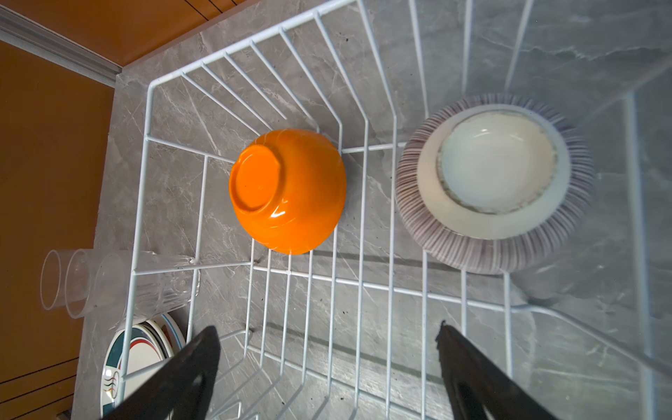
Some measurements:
What distance lies between the orange bowl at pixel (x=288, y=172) and the tips of the gripper?
A) 36 millimetres
B) 20 millimetres
C) 65 millimetres
D) 117 millimetres
D
How far must the end effector travel sideways and vertically to aim directly at the dish rack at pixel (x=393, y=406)?
A) left 56 millimetres; down 142 millimetres
B) right 56 millimetres; down 142 millimetres
C) left 56 millimetres; up 142 millimetres
D) right 56 millimetres; up 142 millimetres
B
how much further forward from the jaw tips to the dish rack
A) 42 millimetres
B) 24 millimetres
A
